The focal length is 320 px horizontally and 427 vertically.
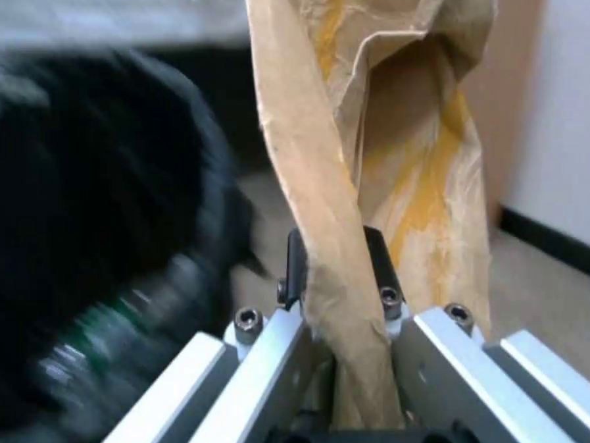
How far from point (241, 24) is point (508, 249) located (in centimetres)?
71.7

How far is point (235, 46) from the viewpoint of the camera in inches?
29.95

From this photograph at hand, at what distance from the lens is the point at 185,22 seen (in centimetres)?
64.8

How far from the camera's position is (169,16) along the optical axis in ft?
2.061

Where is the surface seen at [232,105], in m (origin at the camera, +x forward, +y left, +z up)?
(0.816, 0.158, 0.221)

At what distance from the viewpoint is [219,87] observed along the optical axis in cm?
78.3

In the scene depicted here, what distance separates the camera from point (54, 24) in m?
0.555

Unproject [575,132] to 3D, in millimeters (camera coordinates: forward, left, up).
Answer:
(628, -566, 135)

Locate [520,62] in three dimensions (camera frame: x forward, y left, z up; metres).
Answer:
(0.570, -0.412, 0.218)

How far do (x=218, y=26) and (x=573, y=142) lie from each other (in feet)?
2.480

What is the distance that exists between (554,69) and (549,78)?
14 millimetres

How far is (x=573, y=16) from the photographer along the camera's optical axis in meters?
0.602

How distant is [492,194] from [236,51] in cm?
63.0

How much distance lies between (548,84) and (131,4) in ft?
2.751

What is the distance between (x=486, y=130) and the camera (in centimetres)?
57.5

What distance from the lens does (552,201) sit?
0.681 meters

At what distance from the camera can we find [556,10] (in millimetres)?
622

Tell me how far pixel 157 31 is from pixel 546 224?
0.885 metres
